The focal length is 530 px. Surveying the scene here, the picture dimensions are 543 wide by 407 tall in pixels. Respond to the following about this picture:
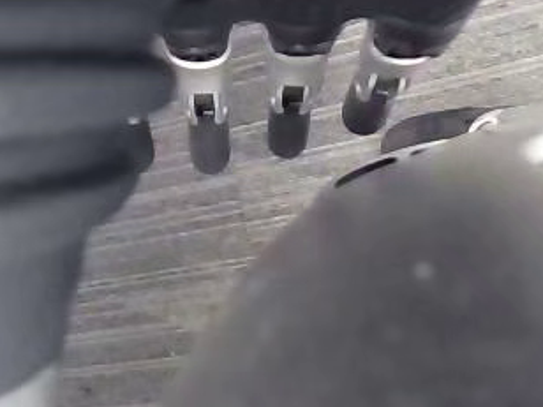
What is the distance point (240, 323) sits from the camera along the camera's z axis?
0.097 meters

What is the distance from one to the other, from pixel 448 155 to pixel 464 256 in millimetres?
44

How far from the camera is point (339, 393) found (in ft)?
0.245

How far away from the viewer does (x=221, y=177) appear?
2.084ft

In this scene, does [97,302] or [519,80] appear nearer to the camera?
[519,80]

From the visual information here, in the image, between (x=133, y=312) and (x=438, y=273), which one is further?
(x=133, y=312)

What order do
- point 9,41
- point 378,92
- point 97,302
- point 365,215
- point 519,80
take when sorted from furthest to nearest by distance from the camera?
point 97,302 > point 519,80 > point 378,92 > point 365,215 > point 9,41

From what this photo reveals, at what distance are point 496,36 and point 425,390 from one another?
0.559 meters

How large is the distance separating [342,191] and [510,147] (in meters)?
0.046

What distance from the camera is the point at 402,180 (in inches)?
4.93

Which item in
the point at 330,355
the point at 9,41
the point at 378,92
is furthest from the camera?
the point at 378,92

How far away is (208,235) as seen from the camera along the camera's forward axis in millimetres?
649

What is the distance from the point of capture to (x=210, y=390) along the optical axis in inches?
3.23

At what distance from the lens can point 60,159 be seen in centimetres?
4.8

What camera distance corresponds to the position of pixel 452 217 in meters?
0.105

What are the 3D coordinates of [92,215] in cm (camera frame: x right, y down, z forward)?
(-1.8, 0.1, 5.3)

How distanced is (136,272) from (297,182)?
0.239 metres

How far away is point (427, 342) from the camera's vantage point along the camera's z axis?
0.080 meters

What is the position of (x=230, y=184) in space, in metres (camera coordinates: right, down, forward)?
(-0.051, -0.023, 0.635)

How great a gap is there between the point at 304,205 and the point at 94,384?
1.265 ft

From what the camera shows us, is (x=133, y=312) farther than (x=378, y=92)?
Yes

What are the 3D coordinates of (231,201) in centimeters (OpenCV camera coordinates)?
(-4.9, -0.2, 63.7)

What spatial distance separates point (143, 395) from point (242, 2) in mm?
692
